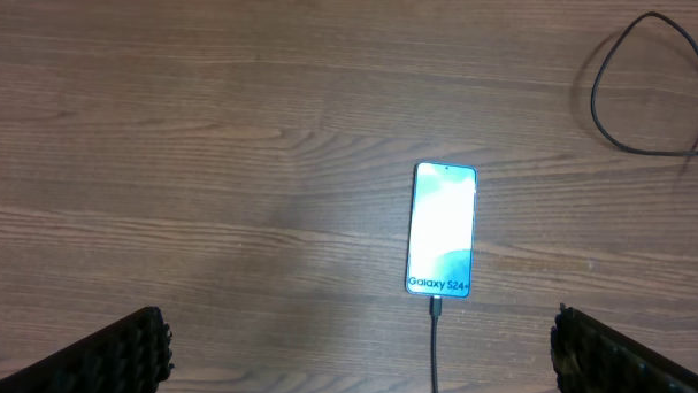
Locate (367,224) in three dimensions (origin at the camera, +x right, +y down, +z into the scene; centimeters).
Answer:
(2.2, 3.4, 44.8)

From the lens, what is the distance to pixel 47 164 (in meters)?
0.45

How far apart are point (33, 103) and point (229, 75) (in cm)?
23.8

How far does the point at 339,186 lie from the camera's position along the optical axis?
454mm

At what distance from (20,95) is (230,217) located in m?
0.30

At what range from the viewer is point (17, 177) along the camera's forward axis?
44.2 cm

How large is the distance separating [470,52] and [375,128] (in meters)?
0.17

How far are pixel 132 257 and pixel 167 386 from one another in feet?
0.49

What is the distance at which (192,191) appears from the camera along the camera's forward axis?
44.6cm

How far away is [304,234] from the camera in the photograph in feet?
1.46

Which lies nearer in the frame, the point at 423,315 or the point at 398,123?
the point at 423,315

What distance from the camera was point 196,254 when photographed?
1.427 feet

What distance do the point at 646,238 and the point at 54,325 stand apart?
2.335 ft

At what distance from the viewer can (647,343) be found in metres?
0.44

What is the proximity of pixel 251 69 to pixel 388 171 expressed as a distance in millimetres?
216

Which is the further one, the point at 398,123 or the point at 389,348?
the point at 398,123

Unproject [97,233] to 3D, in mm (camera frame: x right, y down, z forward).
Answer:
(-293, 44, 435)

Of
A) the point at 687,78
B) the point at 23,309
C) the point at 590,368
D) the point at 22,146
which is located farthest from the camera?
the point at 687,78

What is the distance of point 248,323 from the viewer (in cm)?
42.6

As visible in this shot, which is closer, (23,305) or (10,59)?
(23,305)

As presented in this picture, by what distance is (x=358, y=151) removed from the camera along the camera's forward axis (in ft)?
1.52

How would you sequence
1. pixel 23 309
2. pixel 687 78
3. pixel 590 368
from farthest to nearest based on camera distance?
pixel 687 78
pixel 23 309
pixel 590 368

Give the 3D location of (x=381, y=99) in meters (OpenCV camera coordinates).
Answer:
(0.041, -0.123, 0.475)
